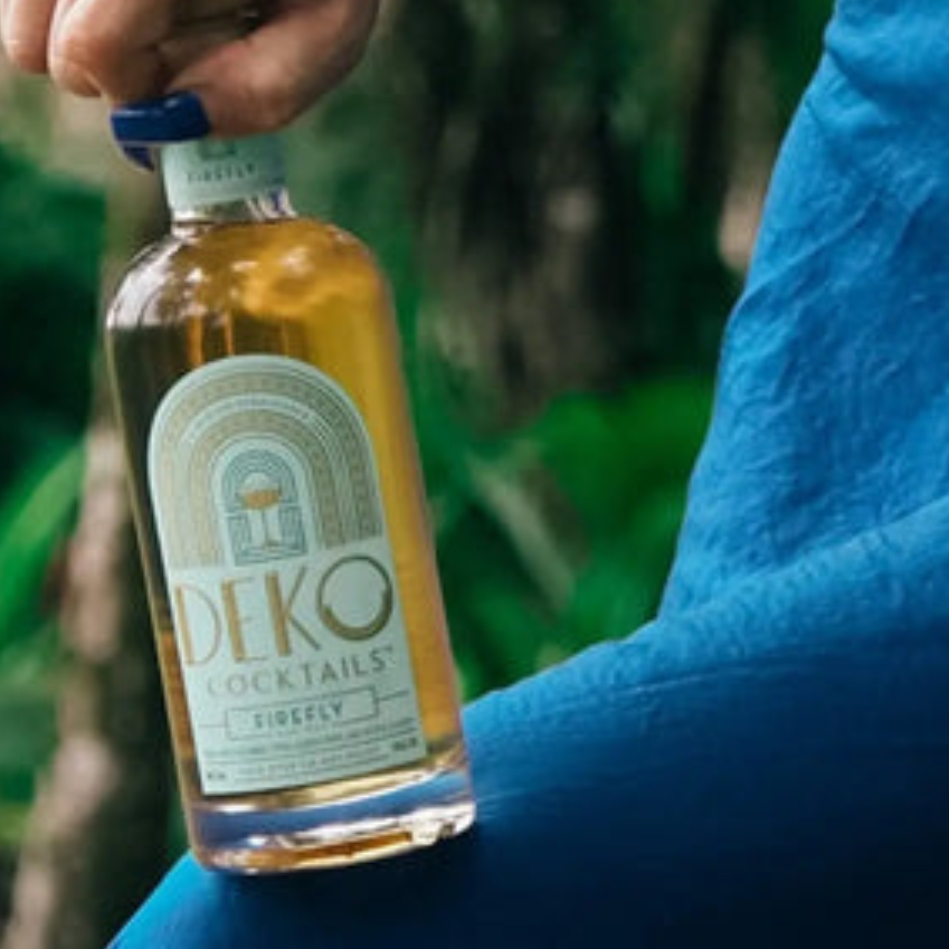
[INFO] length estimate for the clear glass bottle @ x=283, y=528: 0.21 m
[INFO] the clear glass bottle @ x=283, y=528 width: 0.08 m
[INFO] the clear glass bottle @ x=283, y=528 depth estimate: 1.47 m
